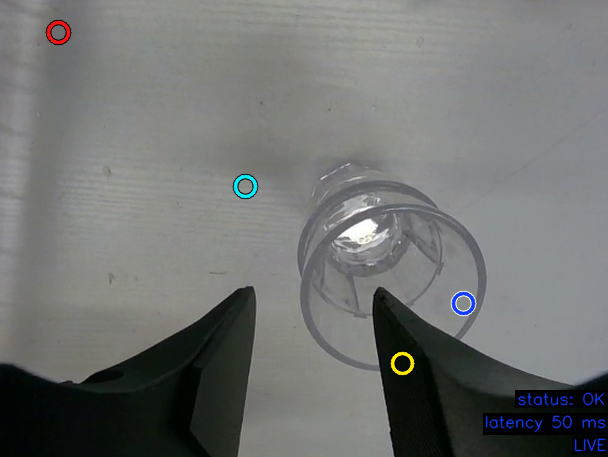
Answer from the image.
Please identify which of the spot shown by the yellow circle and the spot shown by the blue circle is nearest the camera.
spot shown by the yellow circle
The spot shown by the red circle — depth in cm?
20.3
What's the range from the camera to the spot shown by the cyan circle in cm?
23.6
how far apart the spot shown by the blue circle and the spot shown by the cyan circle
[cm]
15.8
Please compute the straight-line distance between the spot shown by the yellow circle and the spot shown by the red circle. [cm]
21.5
